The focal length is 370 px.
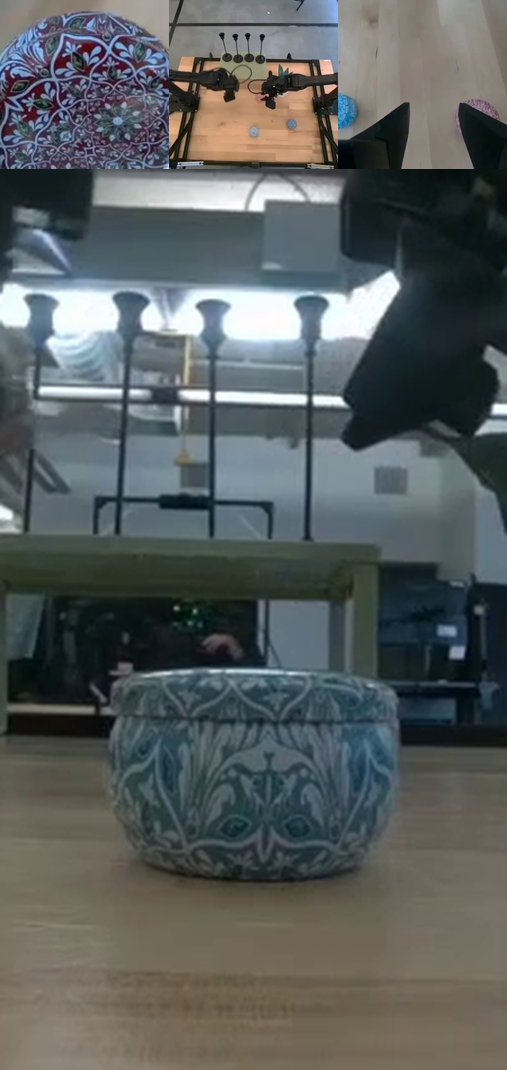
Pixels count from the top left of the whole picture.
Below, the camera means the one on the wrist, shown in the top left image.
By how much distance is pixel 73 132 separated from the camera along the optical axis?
0.095 metres

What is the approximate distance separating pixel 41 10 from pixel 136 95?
0.752 ft

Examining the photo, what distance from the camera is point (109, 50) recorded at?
0.090 meters

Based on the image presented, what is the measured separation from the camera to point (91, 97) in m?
0.092

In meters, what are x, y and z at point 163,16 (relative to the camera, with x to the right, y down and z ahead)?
(0.060, -0.053, 0.283)

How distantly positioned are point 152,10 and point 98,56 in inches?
8.15

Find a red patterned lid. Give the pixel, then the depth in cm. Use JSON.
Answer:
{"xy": [89, 123], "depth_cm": 9.4}

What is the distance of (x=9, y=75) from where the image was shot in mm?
91

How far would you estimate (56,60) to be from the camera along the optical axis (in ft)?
0.294

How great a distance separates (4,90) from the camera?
92 mm

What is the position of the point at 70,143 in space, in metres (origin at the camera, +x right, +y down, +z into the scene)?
(-0.004, 0.015, 0.095)

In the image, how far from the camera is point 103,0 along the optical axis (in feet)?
0.961

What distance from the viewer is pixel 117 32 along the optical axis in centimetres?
9.3

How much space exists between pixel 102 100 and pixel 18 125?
0.072 ft
